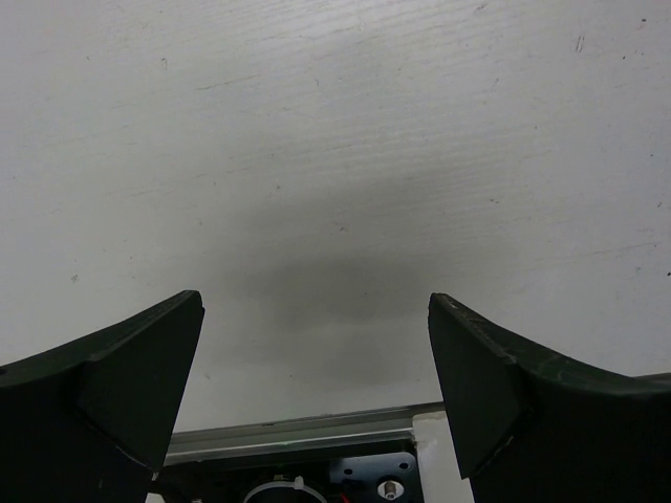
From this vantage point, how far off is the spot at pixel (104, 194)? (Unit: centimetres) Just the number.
23.3
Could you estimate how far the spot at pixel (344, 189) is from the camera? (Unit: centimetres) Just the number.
22.3
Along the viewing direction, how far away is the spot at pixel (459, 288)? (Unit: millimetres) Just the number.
243
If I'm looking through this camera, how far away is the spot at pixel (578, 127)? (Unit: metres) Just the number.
0.203
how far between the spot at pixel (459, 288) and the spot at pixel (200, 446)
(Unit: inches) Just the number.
8.9
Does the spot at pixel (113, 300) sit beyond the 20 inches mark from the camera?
Nope
